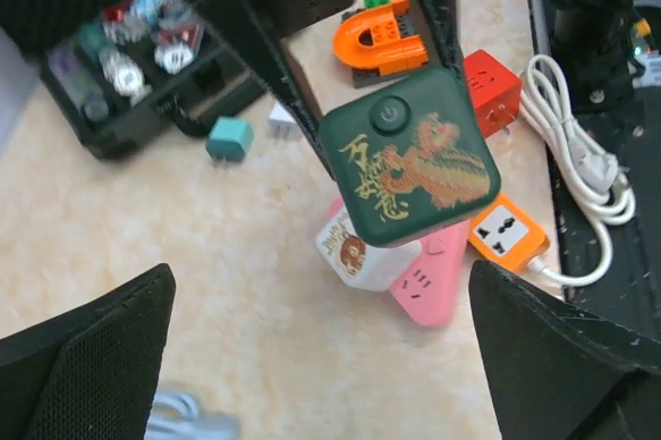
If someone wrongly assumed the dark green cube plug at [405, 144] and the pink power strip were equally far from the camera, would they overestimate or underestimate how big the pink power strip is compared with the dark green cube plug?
underestimate
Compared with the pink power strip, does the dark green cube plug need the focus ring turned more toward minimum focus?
yes
